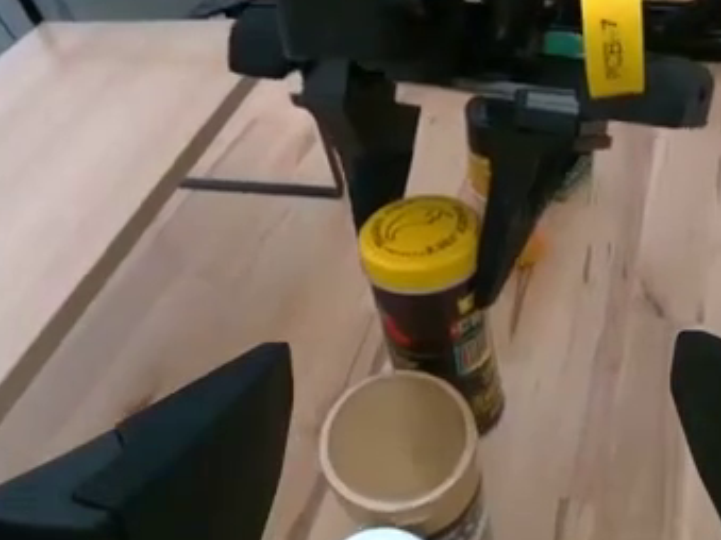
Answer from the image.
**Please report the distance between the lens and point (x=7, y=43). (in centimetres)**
267.1

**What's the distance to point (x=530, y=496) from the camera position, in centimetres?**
34.1

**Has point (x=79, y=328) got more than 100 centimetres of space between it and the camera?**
No

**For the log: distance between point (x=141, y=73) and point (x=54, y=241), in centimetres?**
14.6

